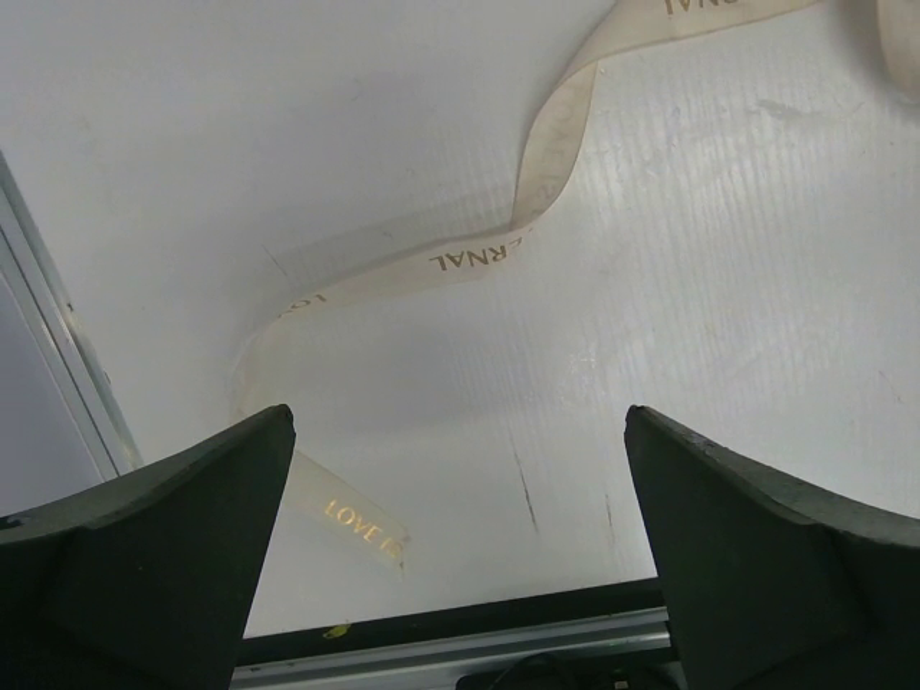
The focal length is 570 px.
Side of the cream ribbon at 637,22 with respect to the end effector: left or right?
That's right.
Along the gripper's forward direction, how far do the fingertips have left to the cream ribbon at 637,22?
The cream ribbon at 637,22 is 16.9 cm ahead.
